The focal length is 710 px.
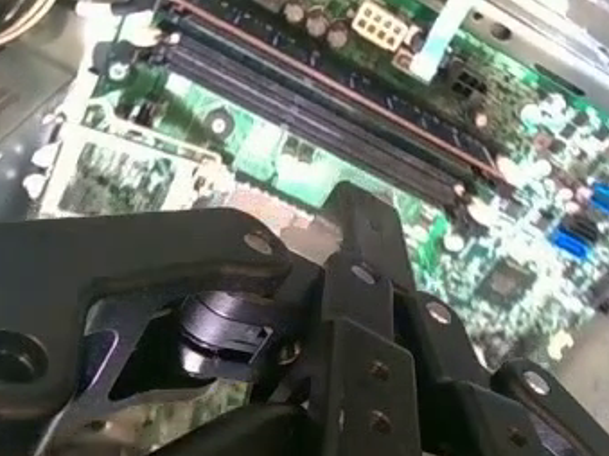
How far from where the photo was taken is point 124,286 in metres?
0.090

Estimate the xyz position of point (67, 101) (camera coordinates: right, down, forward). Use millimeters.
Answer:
(-88, -47, 269)

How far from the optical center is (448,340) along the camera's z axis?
115 mm

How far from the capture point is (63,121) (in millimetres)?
265

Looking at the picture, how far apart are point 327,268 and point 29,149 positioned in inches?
7.40

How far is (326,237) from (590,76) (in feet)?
0.636

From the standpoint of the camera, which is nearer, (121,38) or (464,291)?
(121,38)

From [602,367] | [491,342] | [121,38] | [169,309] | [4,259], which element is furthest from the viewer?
[491,342]

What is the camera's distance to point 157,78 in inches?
11.14

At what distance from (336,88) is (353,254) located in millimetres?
146

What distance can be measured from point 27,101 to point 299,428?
20.9cm

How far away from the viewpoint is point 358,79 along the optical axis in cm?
26.5

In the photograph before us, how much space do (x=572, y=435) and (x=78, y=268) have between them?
0.074 metres

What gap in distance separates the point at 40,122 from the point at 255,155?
0.275 feet

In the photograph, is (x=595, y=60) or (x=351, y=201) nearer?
(x=351, y=201)

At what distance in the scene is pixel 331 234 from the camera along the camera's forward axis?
139mm

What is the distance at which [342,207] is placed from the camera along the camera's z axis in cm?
14.9

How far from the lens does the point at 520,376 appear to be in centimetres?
11.3

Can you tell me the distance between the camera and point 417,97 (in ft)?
0.921

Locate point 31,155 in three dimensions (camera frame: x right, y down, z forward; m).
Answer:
(-0.103, -0.027, 0.273)

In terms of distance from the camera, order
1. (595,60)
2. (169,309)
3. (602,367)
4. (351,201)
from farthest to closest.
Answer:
(602,367) → (595,60) → (351,201) → (169,309)

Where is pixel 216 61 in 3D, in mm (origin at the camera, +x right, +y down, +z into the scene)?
(-33, -63, 274)

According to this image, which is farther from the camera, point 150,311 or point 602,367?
point 602,367
